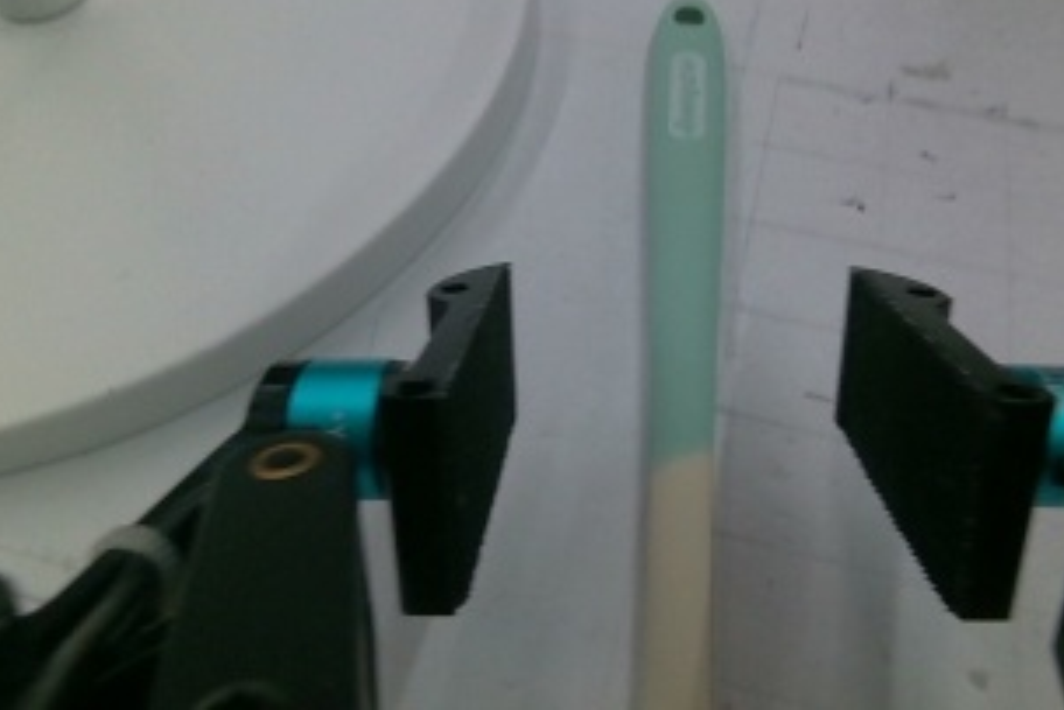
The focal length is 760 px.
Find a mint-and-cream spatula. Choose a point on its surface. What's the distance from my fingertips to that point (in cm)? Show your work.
Where the fingertips would meet: pixel (670, 340), depth ≈ 11.4 cm
Mint-and-cream spatula: pixel (680, 306), depth ≈ 13.1 cm
Ahead = object depth − fingertip depth = 13.1 − 11.4 = 1.7 cm
Right of the fingertips ≈ 0.3 cm
Down from the fingertips ≈ -0.5 cm
Total distance = √(ahead² + right² + down²) = √(1.7² + 0.3² + (-0.5)²) = 1.8 cm
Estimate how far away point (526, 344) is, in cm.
13.1
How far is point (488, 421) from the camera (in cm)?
8.6
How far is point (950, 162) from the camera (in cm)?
15.2
